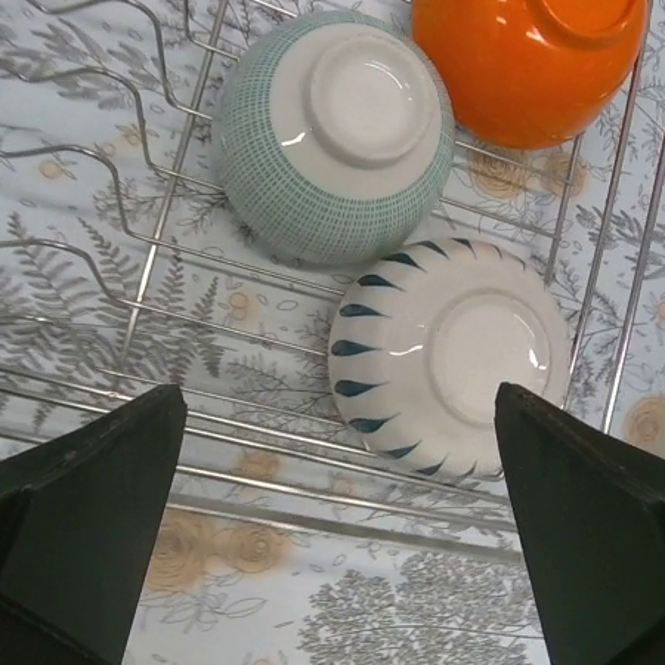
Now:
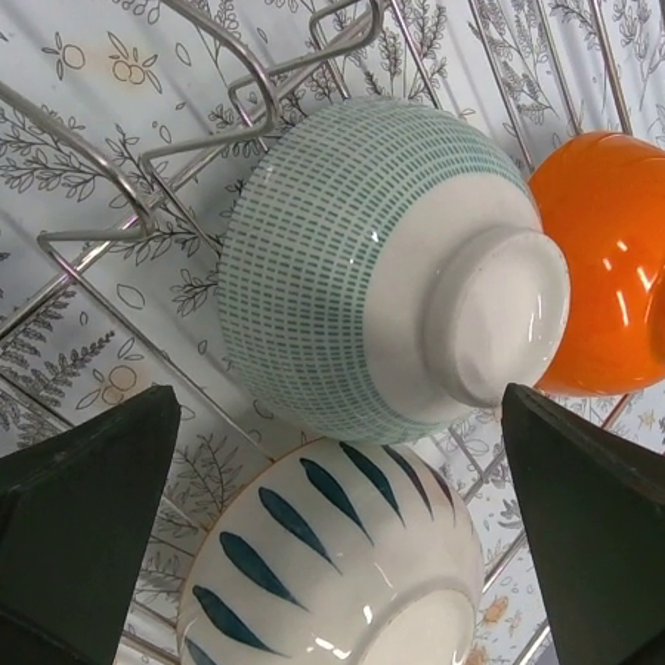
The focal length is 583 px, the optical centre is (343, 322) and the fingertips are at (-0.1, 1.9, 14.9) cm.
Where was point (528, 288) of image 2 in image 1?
[376, 72]
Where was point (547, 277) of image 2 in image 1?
[385, 57]
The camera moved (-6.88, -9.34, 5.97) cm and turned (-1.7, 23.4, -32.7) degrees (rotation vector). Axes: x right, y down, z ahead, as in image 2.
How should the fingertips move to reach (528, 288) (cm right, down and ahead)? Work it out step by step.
Same point in image 1: (376, 72)
Lens distortion: small
Corrected for the turn = (376, 72) rotated by (1.7, -23.4, 32.7) degrees = (285, 41)
Parallax in y = 41 - 288 = -247 px
Pixels from centre = 41 - 322 = -281 px
Depth = (focal length · move down - pixels from centre · move ahead) / parallax = (583 · (-9.34) - (-281) · 5.97) / (-247) = (-5445.22 - (-1677.57)) / (-247) = -3767.65 / (-247) = 15.3 cm
Right of the camera = (x - centre x) · depth / focal length = (528 - 343) · 15.3 / 583 = 4.9 cm
Down from the camera = (y - centre y) · depth / focal length = (288 - 322) · 15.3 / 583 = -0.9 cm
Offset = (right, down, depth) - fingertips = (4.9, -0.9, 15.3) - (-0.1, 1.9, 14.9) = (5.0, -2.8, 0.4) cm
Between the fingers? no
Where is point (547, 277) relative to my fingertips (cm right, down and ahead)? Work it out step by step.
Same point in image 1: (385, 57)
Lens distortion: small
Corrected for the turn = (385, 57) rotated by (1.7, -23.4, 32.7) degrees = (301, 35)
Parallax in x = 301 - 547 = -246 px
Pixels from centre = 301 - 343 = -42 px
Depth = (focal length · move right - pixels from centre · move ahead) / parallax = (583 · (-6.88) - (-42) · 5.97) / (-246) = (-4011.04 - (-250.74)) / (-246) = -3760.3 / (-246) = 15.3 cm
Right of the camera = (x - centre x) · depth / focal length = (547 - 343) · 15.3 / 583 = 5.4 cm
Down from the camera = (y - centre y) · depth / focal length = (277 - 322) · 15.3 / 583 = -1.2 cm
Offset = (right, down, depth) - fingertips = (5.4, -1.2, 15.3) - (-0.1, 1.9, 14.9) = (5.5, -3.1, 0.4) cm
Between the fingers? no
